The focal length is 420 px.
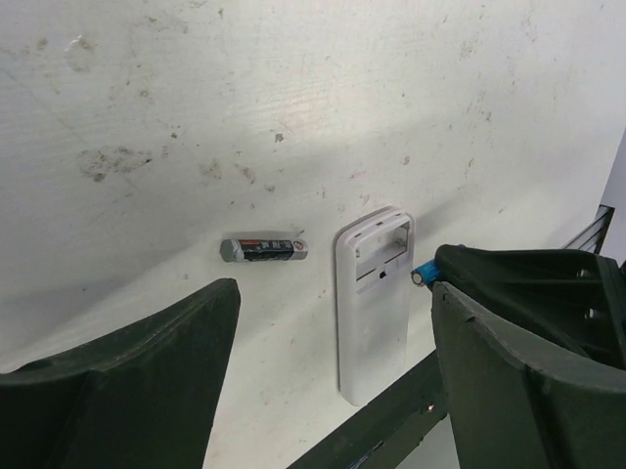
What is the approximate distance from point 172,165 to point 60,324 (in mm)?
67

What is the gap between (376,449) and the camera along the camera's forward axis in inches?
14.32

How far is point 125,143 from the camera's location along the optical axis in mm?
143

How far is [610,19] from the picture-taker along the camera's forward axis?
0.372m

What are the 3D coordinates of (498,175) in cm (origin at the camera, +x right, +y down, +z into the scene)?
(15.1, -4.8, 33.3)

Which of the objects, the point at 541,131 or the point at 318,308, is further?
the point at 541,131

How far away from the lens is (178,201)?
0.532 feet

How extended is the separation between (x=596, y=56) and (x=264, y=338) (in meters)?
0.403

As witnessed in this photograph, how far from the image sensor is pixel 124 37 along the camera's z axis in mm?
132

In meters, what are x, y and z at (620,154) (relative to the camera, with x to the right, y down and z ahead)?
(0.479, -0.124, 0.617)

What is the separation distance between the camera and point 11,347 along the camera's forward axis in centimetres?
14.3

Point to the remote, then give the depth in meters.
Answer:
(374, 313), 0.250 meters

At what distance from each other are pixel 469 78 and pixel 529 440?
0.789 feet

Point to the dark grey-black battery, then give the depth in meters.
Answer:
(265, 249), 0.191 meters

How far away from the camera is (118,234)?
6.00 inches

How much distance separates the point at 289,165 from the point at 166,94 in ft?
0.200

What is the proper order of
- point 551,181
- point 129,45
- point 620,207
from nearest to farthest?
1. point 129,45
2. point 551,181
3. point 620,207

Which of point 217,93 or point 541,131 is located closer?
point 217,93

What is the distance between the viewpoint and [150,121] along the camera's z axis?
14.5 cm
